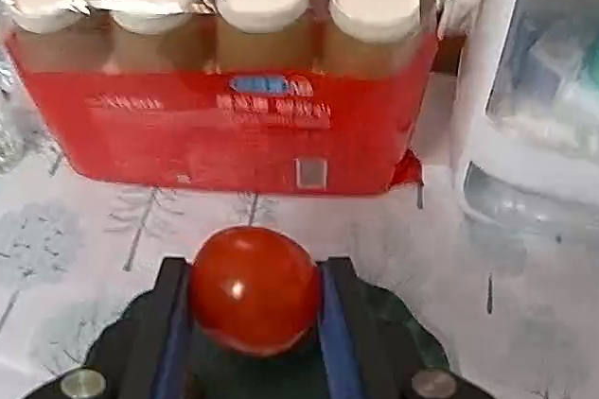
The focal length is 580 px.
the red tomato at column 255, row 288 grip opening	2.6 centimetres
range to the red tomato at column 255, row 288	10.7 centimetres
